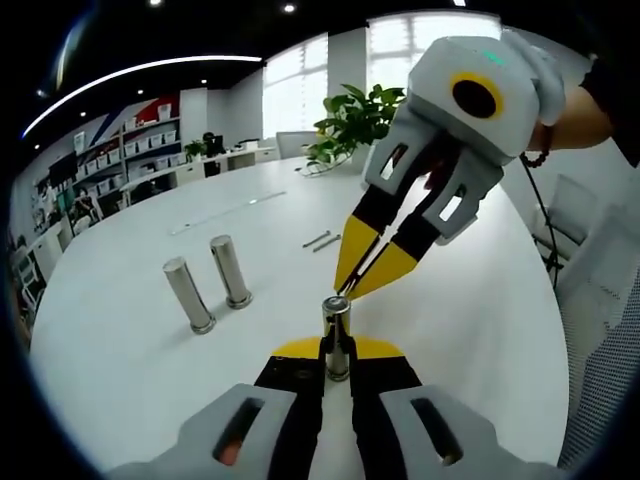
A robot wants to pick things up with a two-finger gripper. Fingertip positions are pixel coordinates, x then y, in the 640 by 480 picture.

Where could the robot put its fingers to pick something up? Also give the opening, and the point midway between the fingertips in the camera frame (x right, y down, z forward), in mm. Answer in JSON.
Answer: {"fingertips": [[167, 307], [209, 284]], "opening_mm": 42, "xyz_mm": [-114, 41, 135]}

